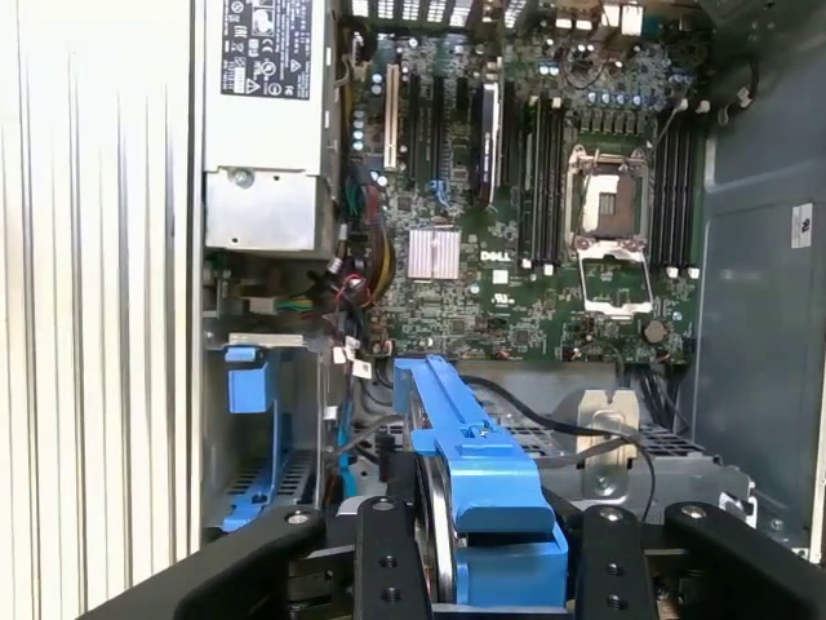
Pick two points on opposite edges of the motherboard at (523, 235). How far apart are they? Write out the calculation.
Real size ≈ 28.9 cm
Edge pixels: (520, 358), (528, 34)
Apparent size = √((528 − 520)² + (358 − 34)²) = 324 px
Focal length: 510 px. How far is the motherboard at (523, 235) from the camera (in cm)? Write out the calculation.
Depth = focal length × real size ÷ apparent size = 510 × 28.9 ÷ 324 = 45.5 cm
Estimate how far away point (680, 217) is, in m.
0.469
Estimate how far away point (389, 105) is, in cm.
43.2
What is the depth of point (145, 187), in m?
0.298
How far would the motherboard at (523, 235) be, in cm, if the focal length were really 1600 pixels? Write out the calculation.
Depth = focal length × real size ÷ apparent size = 1600 × 28.9 ÷ 324 = 142.7 cm
